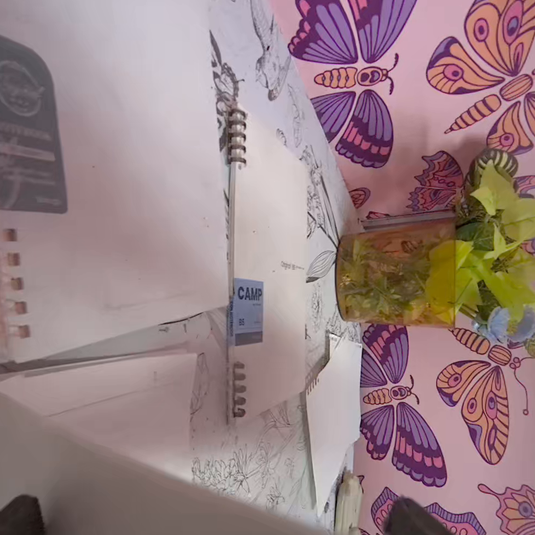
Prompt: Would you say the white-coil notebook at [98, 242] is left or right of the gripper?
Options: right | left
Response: left

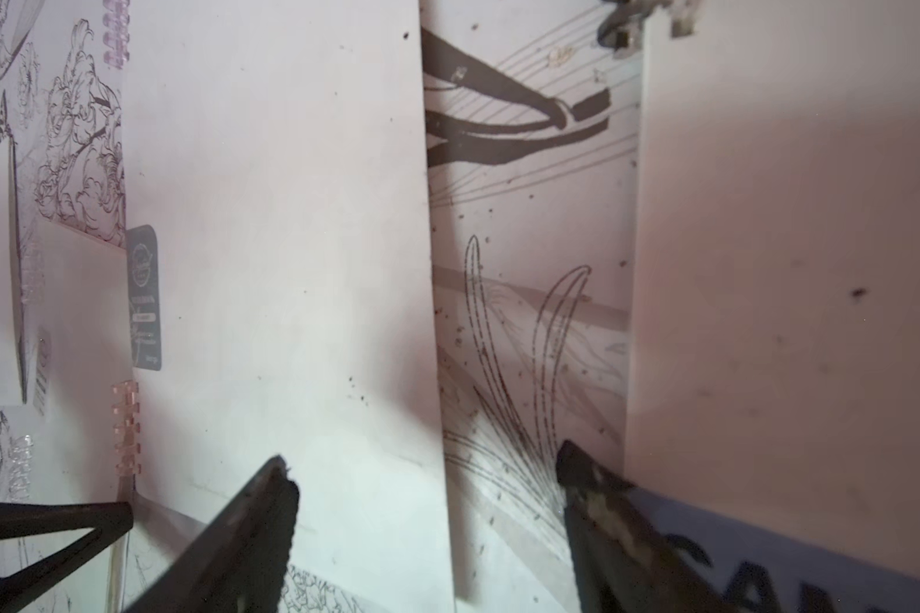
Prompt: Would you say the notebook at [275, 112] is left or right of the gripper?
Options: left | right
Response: left

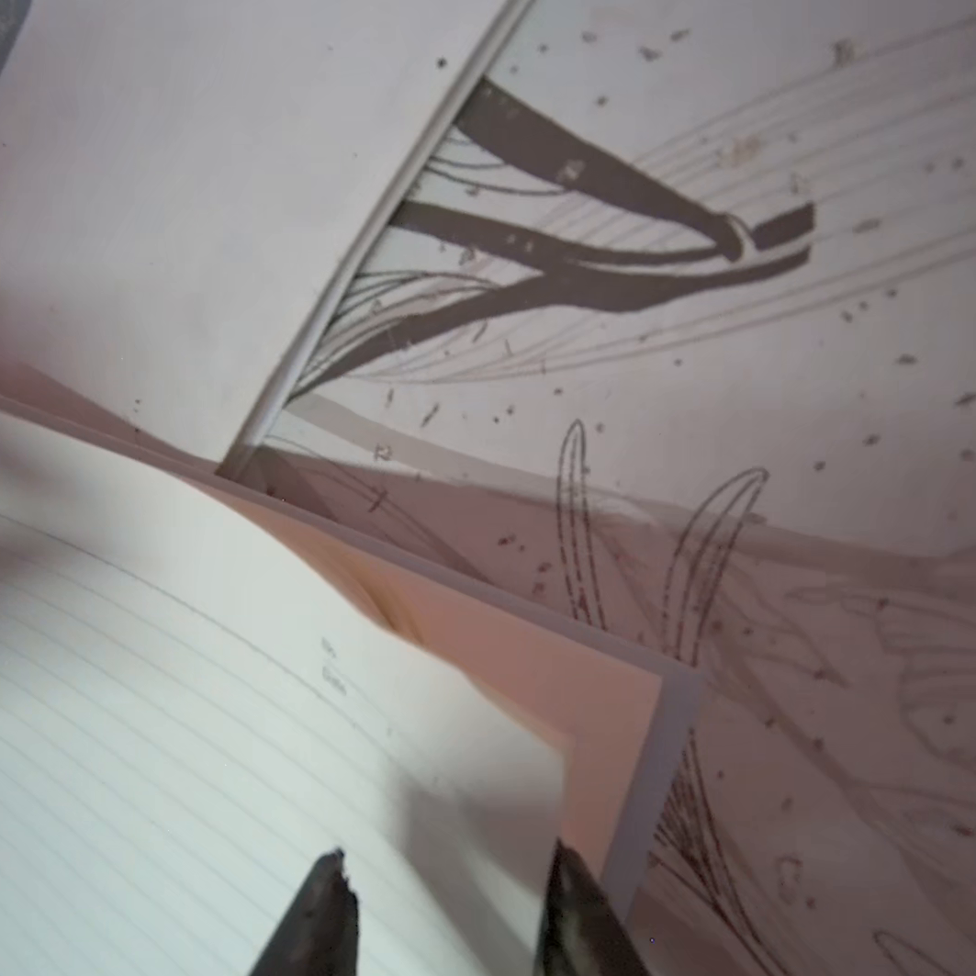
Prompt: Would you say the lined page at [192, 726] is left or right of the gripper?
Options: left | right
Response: left

